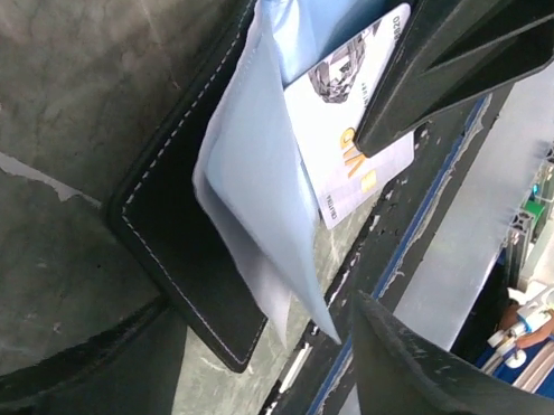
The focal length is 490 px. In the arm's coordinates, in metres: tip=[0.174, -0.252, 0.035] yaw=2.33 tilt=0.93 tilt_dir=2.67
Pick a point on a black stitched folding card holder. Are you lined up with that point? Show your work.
Black stitched folding card holder: at (172, 219)
Going straight down, the gripper lands at: (233, 281)
Error right in the image ≈ -0.019 m
Error up in the image ≈ 0.033 m
Image right, in the arm's axes = (cos(yaw), sin(yaw)) = (cos(2.33), sin(2.33)) = (-0.688, 0.725)
Image up, in the arm's axes = (-sin(yaw), cos(yaw)) = (-0.725, -0.688)
Move = error right × image right + error up × image up = -0.019 × (-0.688, 0.725) + 0.033 × (-0.725, -0.688) = (-0.011, -0.036) m
Target = tip + move = (0.174, -0.252) + (-0.011, -0.036) = (0.163, -0.288) m
Length of the move = √((-0.011)² + (-0.036)²) = 0.038 m
Lined up (within 0.02 m)? 0.038 ≥ 0.02, so no
